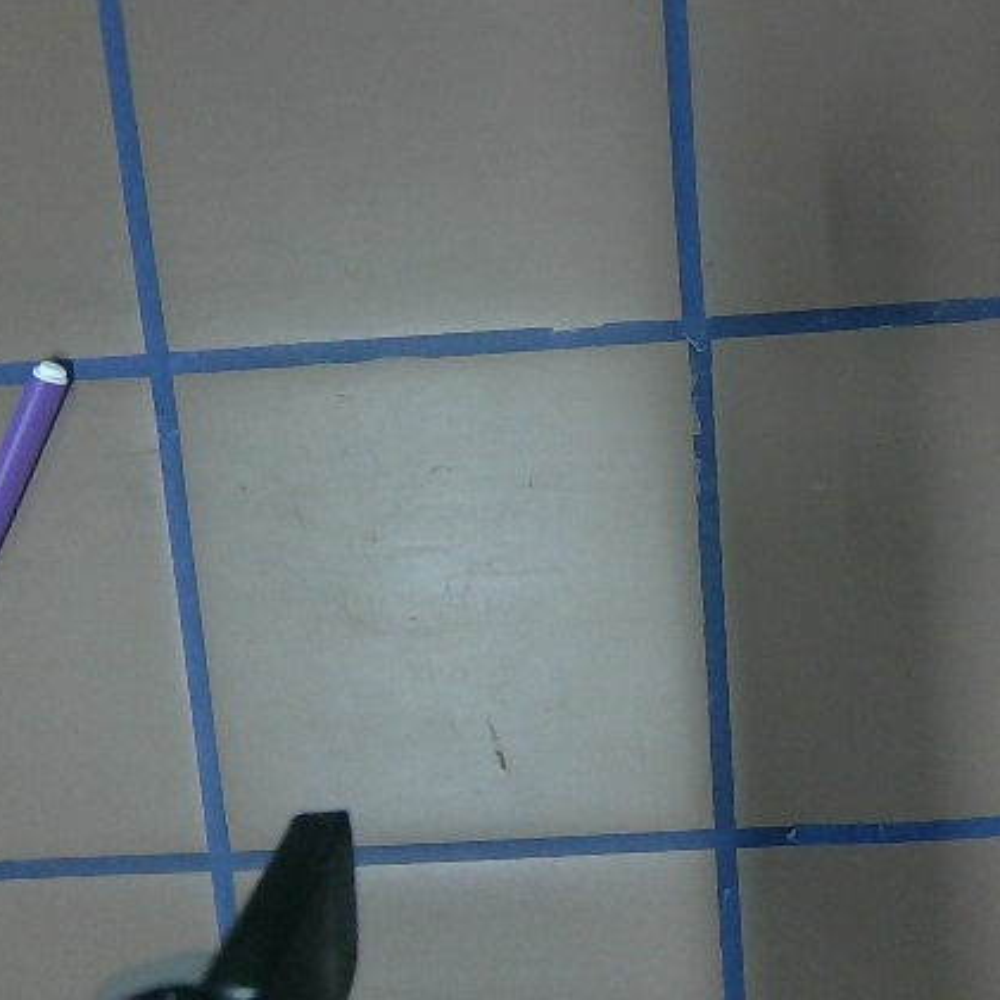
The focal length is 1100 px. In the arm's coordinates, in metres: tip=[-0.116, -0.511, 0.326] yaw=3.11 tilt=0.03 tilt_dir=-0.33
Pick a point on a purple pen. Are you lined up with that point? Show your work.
Purple pen: at (46, 393)
Spot straight below the gripper: (651, 484)
Gap right in the image ≈ -0.265 m
Gap up in the image ≈ 0.049 m
Image right, in the arm's axes = (cos(yaw), sin(yaw)) = (cos(3.11), sin(3.11)) = (-1.000, 0.032)
Image up, in the arm's axes = (-sin(yaw), cos(yaw)) = (-0.032, -1.000)
Move = gap right * image right + gap up * image up = -0.265 * (-1.000, 0.032) + 0.049 * (-0.032, -1.000) = (0.263, -0.057) m
New position = tip + move = (-0.116, -0.511) + (0.263, -0.057) = (0.147, -0.568) m
Distance to move = sqrt(0.263^2 + (-0.057)^2) = 0.269 m
Lined up (within 0.02 m)? 0.269 >= 0.02, so no
